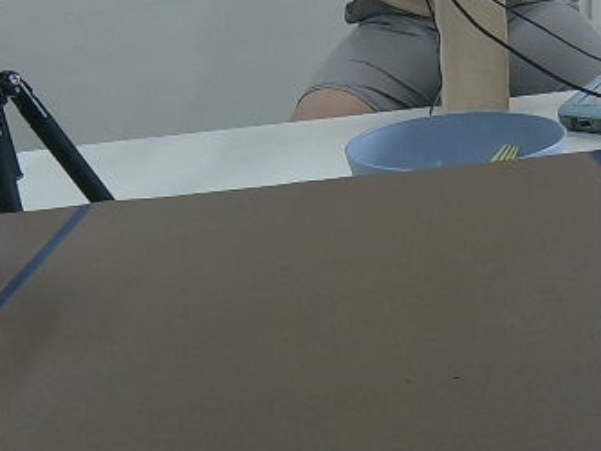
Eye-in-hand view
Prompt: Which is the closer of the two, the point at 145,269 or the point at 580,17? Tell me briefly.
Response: The point at 145,269 is in front.

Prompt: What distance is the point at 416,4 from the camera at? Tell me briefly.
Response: About 1575 millimetres.

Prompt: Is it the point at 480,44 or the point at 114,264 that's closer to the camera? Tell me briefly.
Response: The point at 114,264, it seems.

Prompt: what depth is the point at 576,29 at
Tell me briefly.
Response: The camera is 1472 millimetres from the point at 576,29.

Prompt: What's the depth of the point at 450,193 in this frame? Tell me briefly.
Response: Depth: 593 millimetres.

